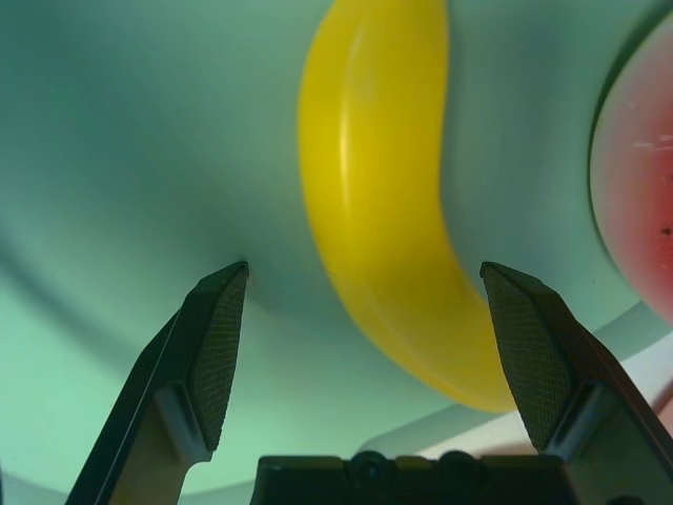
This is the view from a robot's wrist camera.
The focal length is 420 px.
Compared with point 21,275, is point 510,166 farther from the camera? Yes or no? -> yes
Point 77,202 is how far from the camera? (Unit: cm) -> 11.2
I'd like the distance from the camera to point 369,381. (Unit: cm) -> 15.7
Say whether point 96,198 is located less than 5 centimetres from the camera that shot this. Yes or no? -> no
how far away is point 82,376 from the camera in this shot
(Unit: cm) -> 13.5
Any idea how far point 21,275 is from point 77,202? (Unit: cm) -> 2.8
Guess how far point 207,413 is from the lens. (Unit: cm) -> 8.9
